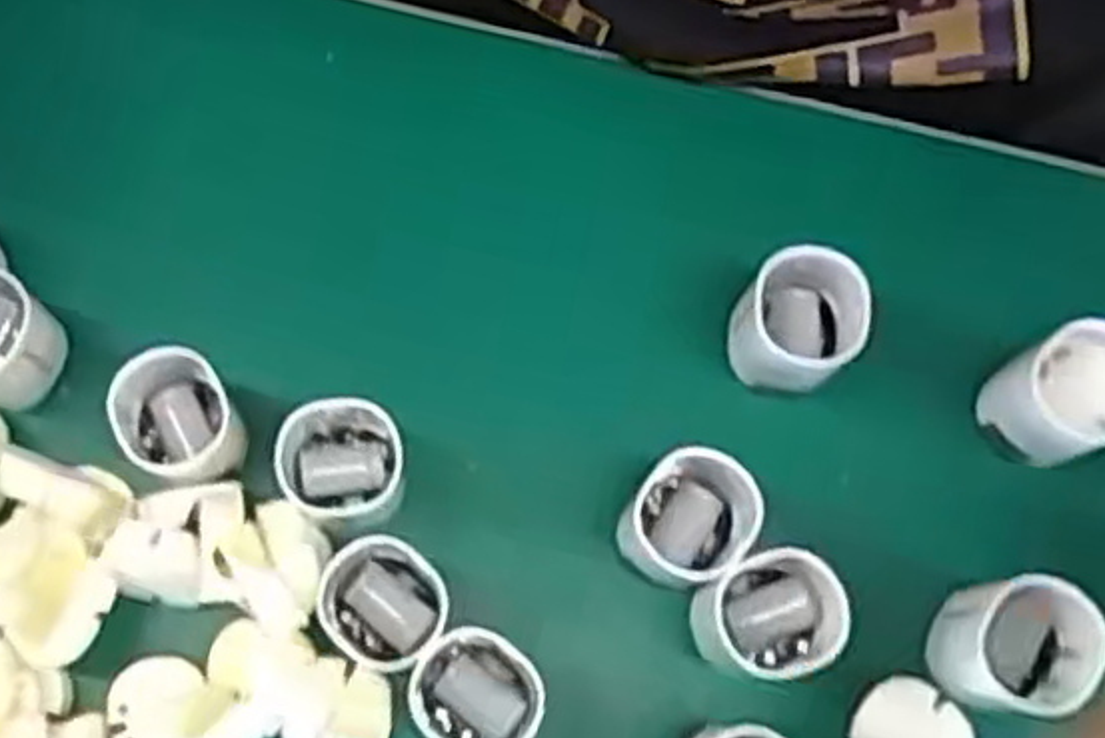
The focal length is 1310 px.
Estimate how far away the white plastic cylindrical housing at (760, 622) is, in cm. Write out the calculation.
Opposite edges: (688, 617), (851, 616)
Real size ≈ 4.0 cm
Apparent size = √((851 - 688)² + (617 - 616)²) = 163 px
Depth = focal length · real size / apparent size = 1310 · 4.0 / 163 = 32.1 cm
